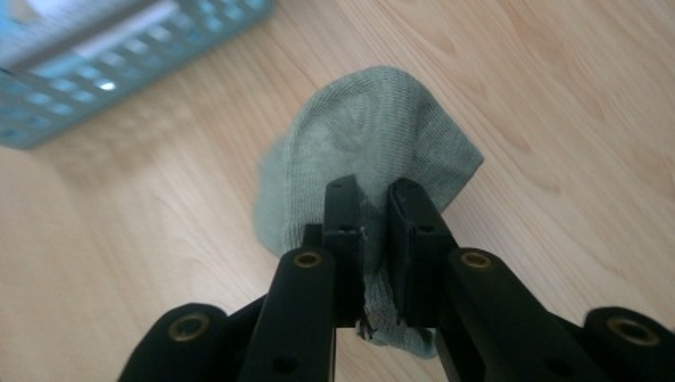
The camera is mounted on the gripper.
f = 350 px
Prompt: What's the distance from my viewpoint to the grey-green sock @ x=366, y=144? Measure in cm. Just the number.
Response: 11.2

